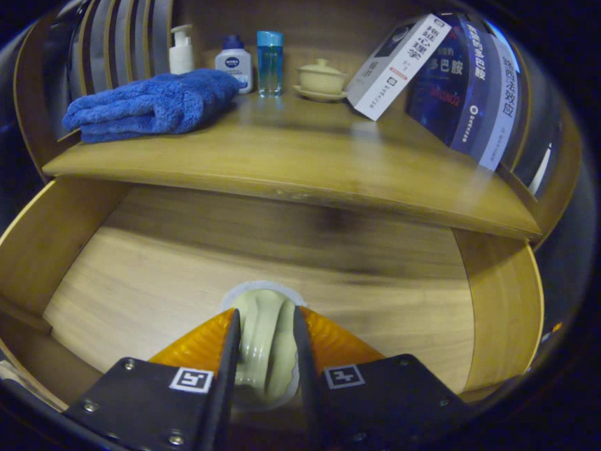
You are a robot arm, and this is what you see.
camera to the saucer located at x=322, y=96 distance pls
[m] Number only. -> 0.281
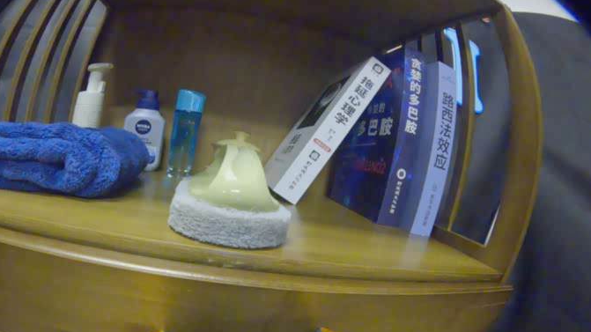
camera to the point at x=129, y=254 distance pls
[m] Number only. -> 0.118
